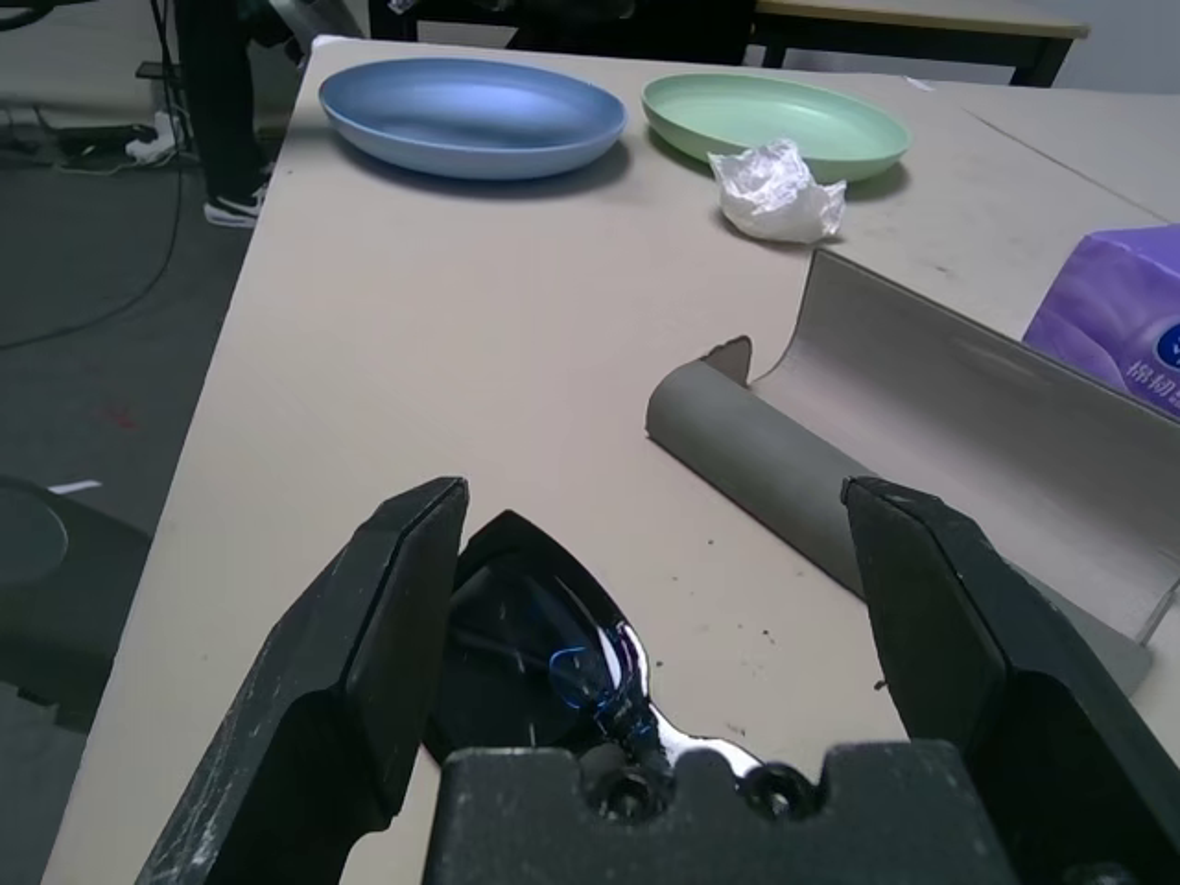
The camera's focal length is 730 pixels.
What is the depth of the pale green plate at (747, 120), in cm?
51.9
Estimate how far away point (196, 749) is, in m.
0.161
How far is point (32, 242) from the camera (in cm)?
192.0
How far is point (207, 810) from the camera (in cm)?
6.4
